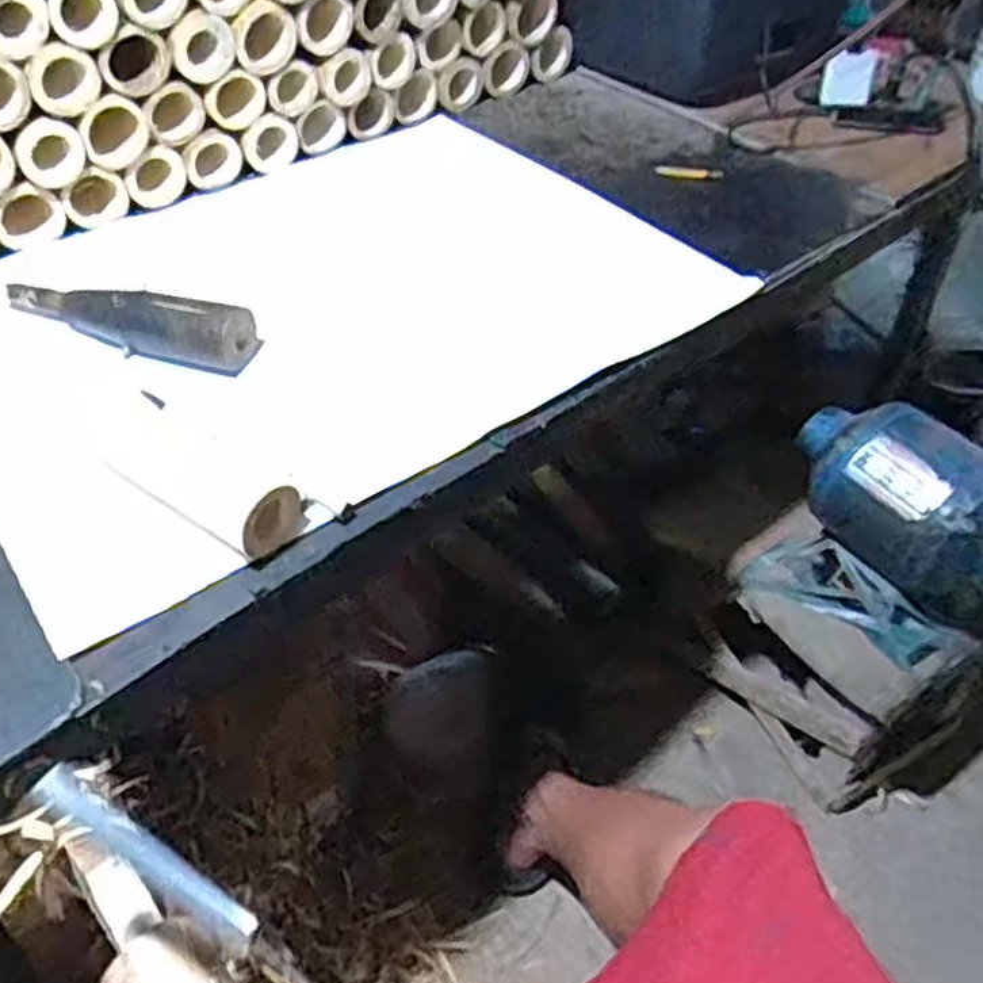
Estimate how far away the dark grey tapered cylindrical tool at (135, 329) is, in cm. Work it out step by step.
Edges: (9, 303), (261, 346)
True size parallel to the image plane ~ 20.3 cm
Size in the image = sqrt((261 - 9)**2 + (346 - 303)**2) = 256 px
Focal length ~ 910 px
Distance = focal length * true size / size in the image = 910 * 20.3 / 256 = 72.2 cm
